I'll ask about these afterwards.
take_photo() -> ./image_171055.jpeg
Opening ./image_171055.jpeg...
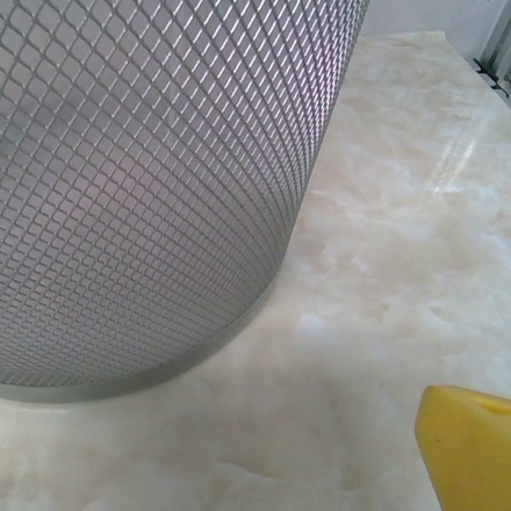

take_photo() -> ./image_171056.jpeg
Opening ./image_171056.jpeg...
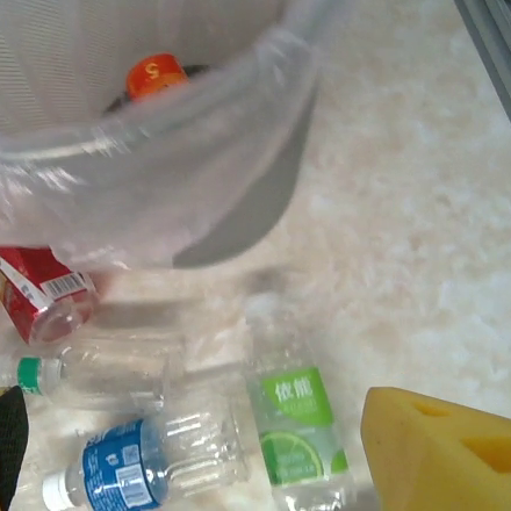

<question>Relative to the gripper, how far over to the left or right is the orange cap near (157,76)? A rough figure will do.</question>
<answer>left by 1 inch</answer>
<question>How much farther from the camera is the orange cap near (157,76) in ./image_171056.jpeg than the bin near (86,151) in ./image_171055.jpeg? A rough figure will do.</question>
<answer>13 inches</answer>
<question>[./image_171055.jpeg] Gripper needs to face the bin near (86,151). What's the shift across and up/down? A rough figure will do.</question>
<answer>left by 1 inch, up by 2 inches</answer>
